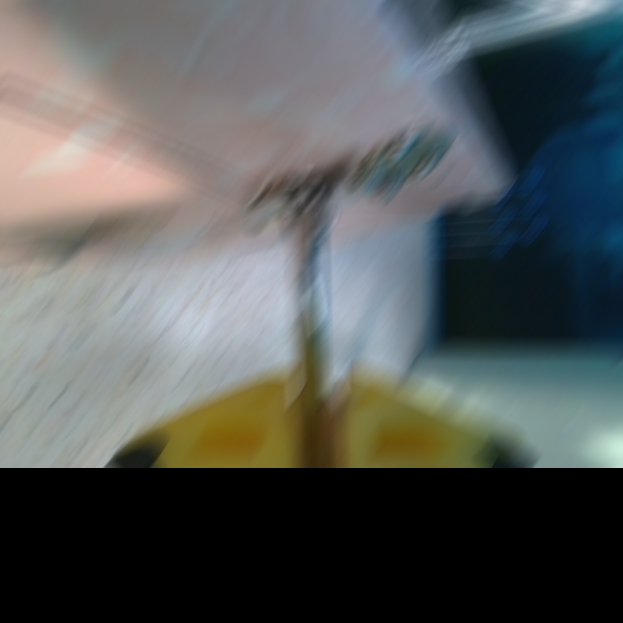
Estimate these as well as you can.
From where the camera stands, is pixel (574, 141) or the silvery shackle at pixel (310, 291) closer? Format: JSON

{"result": "silvery shackle at pixel (310, 291)"}

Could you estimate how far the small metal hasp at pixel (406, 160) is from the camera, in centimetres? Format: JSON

{"result_cm": 6.7}

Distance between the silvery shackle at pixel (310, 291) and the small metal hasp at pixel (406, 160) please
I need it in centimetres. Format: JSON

{"result_cm": 2.6}

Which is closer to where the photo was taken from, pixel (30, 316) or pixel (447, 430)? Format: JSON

{"result": "pixel (447, 430)"}

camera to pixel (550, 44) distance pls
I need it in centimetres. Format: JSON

{"result_cm": 66.6}

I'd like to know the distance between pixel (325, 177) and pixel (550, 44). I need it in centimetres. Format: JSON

{"result_cm": 75.9}

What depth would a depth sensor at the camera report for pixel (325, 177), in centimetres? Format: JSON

{"result_cm": 7.2}

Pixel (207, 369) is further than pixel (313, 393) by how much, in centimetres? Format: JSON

{"result_cm": 11.8}

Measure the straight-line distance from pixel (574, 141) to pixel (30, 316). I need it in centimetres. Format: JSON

{"result_cm": 69.1}

